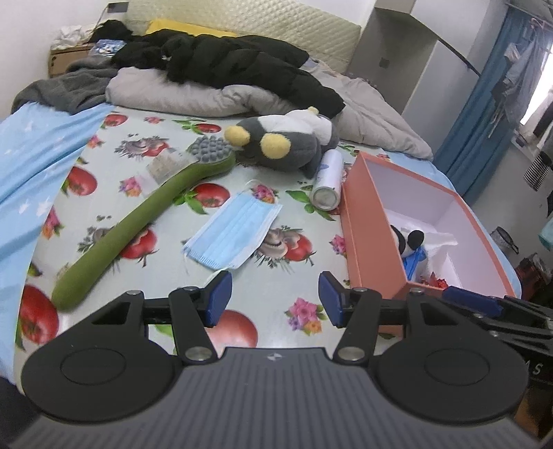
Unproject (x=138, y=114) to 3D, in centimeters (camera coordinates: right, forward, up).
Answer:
(-36.1, 57.2, 26.9)

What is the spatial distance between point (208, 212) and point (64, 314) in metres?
0.283

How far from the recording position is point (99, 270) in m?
0.269

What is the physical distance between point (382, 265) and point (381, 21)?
2.287 meters

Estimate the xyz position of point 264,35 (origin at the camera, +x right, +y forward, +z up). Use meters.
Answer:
(-0.083, 1.591, 1.364)

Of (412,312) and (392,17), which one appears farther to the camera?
(392,17)

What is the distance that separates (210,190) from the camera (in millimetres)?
470

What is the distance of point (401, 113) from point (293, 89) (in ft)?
5.323

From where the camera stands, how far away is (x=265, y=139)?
1.557 feet

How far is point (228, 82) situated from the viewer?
0.700m

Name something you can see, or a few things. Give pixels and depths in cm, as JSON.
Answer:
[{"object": "grey duvet", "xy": [213, 101], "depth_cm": 66.6}, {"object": "blue face mask", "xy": [235, 235], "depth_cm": 40.4}, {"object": "white spray can", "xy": [327, 182], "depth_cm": 50.4}, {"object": "long green brush", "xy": [145, 214], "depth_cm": 35.3}, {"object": "grey penguin plush", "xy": [283, 143], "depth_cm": 47.0}, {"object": "panda plush", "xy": [409, 239], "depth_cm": 39.9}]

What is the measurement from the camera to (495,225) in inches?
69.66

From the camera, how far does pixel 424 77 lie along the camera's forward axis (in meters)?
1.605

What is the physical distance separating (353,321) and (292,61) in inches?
42.38

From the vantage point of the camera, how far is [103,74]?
0.671 metres

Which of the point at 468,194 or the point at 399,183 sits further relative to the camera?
the point at 468,194

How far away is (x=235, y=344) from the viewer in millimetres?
278
